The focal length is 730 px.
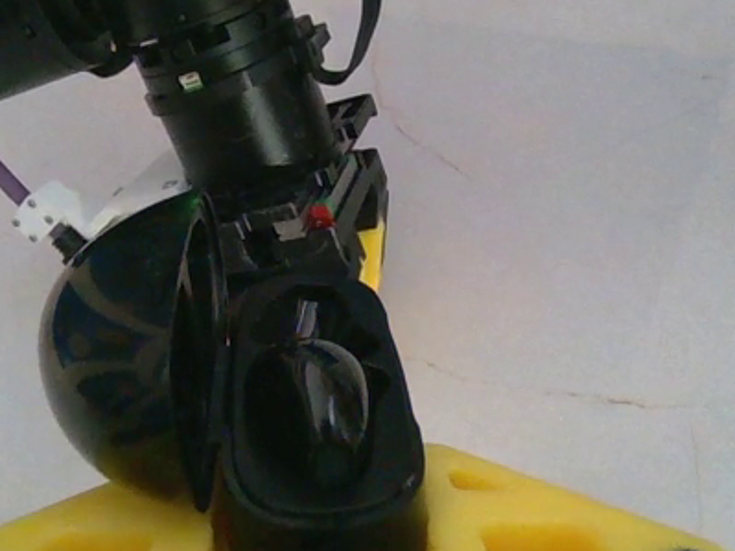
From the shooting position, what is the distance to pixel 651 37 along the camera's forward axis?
480 mm

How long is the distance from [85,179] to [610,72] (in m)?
0.328

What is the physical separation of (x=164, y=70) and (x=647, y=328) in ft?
0.738

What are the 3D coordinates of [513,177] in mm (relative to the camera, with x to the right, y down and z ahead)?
(77, -53, 390)

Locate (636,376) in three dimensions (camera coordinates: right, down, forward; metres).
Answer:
(0.108, 0.040, 0.304)

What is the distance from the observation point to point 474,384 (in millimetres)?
305

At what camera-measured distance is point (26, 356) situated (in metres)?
0.323

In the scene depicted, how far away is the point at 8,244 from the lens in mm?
375

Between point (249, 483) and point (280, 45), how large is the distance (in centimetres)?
18.7

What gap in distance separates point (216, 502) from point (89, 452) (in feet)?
0.044

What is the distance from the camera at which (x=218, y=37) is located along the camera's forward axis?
0.218 meters

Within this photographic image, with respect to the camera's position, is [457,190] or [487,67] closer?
[457,190]

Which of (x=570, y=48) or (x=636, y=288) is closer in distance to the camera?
(x=636, y=288)

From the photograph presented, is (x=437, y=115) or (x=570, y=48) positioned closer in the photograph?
(x=437, y=115)

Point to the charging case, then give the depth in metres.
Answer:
(319, 509), 0.065 metres

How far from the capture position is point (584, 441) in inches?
11.24

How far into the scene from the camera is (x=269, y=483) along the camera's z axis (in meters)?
0.067

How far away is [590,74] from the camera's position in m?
0.453
